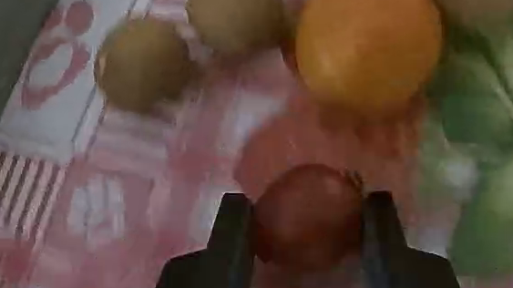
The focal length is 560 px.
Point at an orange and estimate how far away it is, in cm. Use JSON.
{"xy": [370, 31], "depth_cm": 12.6}
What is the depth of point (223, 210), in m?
0.114
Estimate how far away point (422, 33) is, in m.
0.125
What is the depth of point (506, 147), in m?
0.131
